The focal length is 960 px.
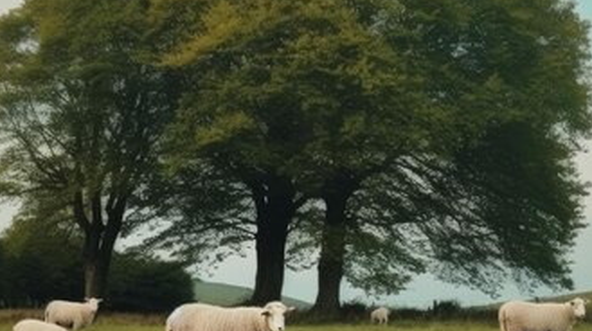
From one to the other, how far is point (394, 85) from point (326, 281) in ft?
30.7

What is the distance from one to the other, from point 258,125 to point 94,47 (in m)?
8.07

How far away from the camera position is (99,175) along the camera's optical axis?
3646 cm

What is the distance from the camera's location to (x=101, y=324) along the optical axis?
108 feet

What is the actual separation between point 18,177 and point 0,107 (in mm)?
2993

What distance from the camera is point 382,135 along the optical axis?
102ft

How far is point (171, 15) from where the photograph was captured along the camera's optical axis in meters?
34.4

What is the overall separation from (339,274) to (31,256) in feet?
137

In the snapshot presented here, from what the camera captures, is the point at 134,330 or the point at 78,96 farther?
the point at 78,96

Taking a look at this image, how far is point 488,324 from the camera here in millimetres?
33162

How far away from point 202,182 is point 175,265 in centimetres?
483

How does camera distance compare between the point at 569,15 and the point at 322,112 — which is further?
the point at 569,15

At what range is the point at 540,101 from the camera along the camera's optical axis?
33.0 m

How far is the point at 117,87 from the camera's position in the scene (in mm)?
37642

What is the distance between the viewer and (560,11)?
37191 mm

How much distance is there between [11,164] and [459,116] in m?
18.5

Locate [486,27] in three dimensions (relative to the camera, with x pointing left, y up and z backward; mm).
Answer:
(-6657, 4816, -33910)

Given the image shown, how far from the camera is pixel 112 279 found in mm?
64934

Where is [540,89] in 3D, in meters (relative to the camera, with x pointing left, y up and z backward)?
(-8.26, 2.59, -32.88)

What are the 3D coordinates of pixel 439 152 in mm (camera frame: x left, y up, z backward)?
(-4794, 455, -32372)

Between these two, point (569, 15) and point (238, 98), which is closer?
point (238, 98)
